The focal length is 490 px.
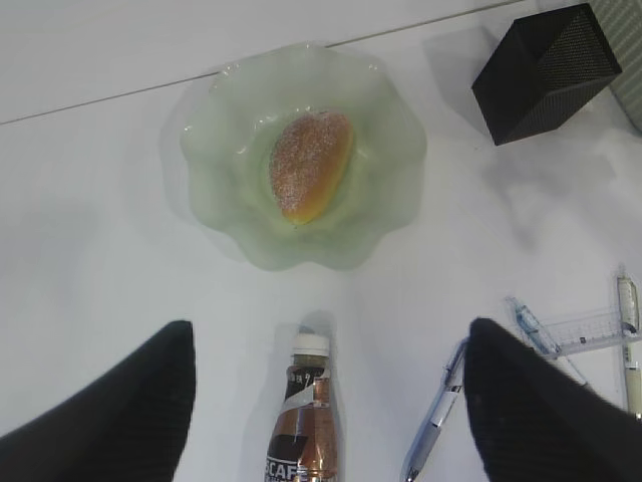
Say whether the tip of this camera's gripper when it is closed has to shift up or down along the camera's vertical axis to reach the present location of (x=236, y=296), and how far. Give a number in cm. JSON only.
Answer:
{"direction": "down", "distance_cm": 3.5}

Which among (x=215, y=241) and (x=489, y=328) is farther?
(x=215, y=241)

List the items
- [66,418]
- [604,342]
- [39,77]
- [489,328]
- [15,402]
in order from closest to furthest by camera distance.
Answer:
[66,418] → [489,328] → [15,402] → [604,342] → [39,77]

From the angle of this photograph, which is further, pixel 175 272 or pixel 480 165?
pixel 480 165

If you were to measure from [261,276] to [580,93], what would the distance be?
0.324 metres

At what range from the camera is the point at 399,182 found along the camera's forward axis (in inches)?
18.14

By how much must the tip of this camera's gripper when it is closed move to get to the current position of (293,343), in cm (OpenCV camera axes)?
(-2.7, 7.0, 30.2)

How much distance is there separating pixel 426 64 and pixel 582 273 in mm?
264

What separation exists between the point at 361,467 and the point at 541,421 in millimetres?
386

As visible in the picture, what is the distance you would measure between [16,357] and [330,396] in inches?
10.92

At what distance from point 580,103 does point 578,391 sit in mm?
440

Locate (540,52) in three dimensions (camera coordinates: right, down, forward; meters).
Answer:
(0.208, -0.163, 0.474)

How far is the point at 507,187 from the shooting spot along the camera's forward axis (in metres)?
0.500

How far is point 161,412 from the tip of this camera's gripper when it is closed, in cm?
4.1

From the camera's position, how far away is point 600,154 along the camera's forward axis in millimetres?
515

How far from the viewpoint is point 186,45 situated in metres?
0.520

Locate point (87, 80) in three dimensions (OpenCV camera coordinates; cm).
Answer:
(-23.7, -14.5, 50.4)

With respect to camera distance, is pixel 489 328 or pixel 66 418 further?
pixel 489 328

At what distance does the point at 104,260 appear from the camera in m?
0.461

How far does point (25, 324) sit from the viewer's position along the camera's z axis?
44.3cm

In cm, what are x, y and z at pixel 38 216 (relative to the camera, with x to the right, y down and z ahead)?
(-26.6, -0.8, 46.8)

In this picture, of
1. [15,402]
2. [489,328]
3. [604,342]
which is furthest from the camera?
[604,342]

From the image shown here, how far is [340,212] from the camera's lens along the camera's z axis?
1.580 feet

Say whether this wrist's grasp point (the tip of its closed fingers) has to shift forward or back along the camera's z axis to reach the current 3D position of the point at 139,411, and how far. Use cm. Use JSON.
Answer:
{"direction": "back", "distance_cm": 3.3}

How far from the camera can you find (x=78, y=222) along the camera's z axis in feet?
1.536

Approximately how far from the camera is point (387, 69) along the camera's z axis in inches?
20.72

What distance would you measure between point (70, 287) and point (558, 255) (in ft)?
1.511
